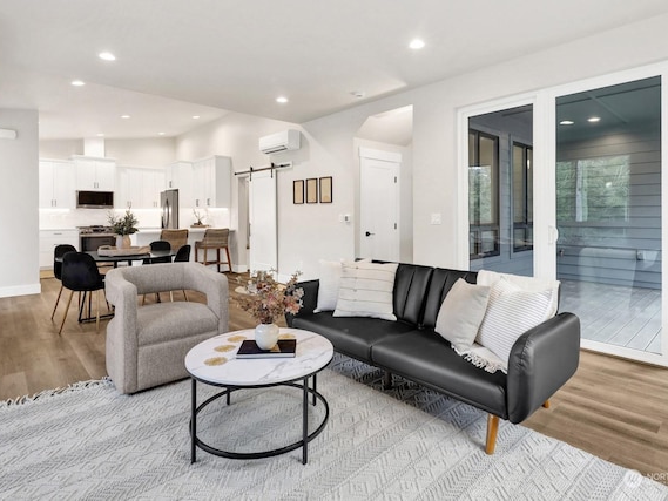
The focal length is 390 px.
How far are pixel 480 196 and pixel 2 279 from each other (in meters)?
6.70

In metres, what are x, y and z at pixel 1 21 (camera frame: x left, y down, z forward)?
(2.47, -1.70, 2.97)

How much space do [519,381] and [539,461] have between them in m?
0.45

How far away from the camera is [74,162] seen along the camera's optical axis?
8.60 metres

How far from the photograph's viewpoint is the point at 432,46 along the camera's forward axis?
3392 millimetres

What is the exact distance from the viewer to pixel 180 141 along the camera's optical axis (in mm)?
10155

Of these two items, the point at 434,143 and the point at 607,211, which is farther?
the point at 434,143

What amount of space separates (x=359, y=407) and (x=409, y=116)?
448cm

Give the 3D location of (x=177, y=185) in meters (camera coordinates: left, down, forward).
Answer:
(3.62, -1.50, 9.22)

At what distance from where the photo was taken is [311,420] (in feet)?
7.31

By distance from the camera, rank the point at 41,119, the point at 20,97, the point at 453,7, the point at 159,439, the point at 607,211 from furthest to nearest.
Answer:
the point at 41,119
the point at 20,97
the point at 607,211
the point at 453,7
the point at 159,439

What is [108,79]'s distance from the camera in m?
4.11

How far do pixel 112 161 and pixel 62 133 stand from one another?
1033 mm

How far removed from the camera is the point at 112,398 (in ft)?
8.38

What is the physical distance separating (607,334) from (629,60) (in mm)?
2213

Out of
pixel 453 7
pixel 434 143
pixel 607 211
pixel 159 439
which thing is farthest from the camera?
pixel 434 143

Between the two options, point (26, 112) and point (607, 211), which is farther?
point (26, 112)

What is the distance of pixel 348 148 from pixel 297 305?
12.2 ft

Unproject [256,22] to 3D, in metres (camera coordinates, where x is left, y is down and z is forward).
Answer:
(0.59, -1.73, 3.00)

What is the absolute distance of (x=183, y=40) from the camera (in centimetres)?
327

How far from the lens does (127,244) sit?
16.6ft

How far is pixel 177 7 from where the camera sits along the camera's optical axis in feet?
9.11

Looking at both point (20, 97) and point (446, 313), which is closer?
point (446, 313)
